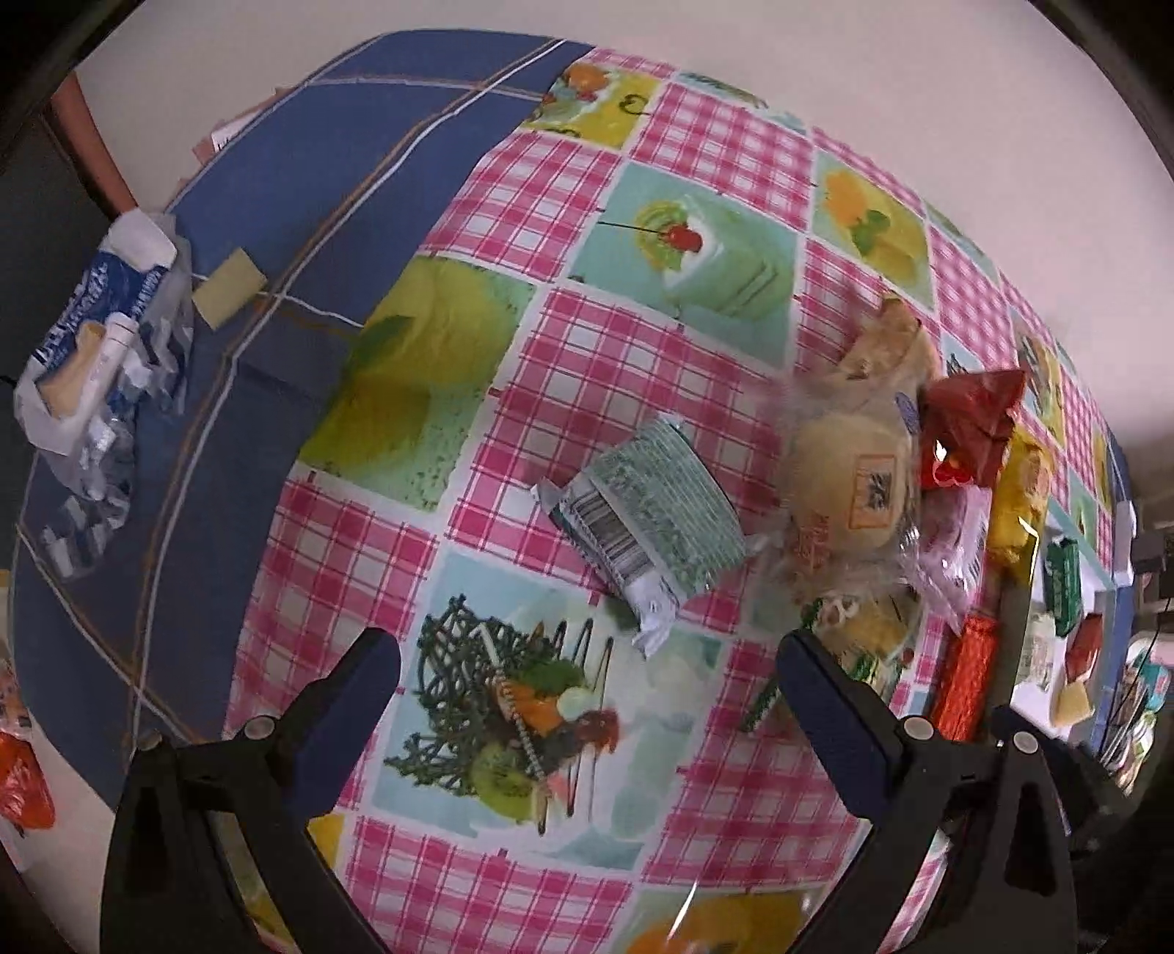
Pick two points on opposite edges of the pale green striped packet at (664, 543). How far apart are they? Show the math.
Actual size ≈ 6.0 cm
Opposite edges: (602, 453), (700, 595)
Size in pixels = √((700 - 602)² + (595 - 453)²) = 173 px
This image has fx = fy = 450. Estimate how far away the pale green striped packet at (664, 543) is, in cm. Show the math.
Distance = focal length · actual size / size in pixels = 450 · 6.0 / 173 = 15.6 cm
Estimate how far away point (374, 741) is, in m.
0.146
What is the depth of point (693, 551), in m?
0.151
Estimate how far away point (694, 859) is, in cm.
15.4
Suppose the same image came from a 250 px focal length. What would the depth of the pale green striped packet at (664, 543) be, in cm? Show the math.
Distance = focal length · actual size / size in pixels = 250 · 6.0 / 173 = 8.7 cm
